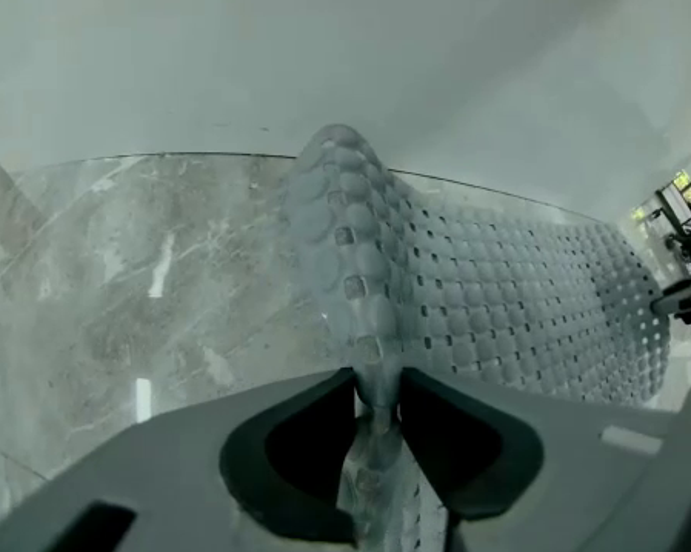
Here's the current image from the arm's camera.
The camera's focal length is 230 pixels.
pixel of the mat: (500, 300)
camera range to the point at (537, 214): 31.5 centimeters
